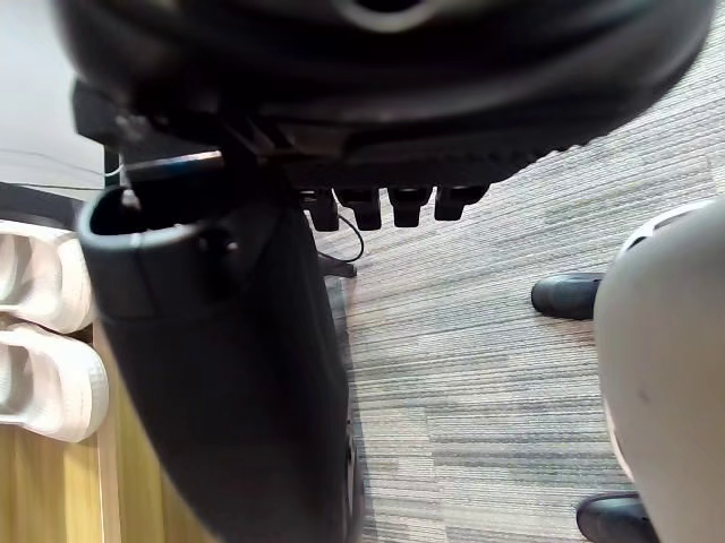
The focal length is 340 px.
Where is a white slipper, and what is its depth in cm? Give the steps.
Position in the image: (53, 381)
Endpoints: (54, 334), (54, 438)
Apparent span = 438 - 334 = 104 px
True span ≈ 8.6 cm
Distance from the camera = focal length × true span / apparent span = 340 × 8.6 / 104 = 28.1 cm
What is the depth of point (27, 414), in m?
0.301
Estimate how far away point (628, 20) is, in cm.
4.0
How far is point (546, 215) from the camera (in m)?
0.548
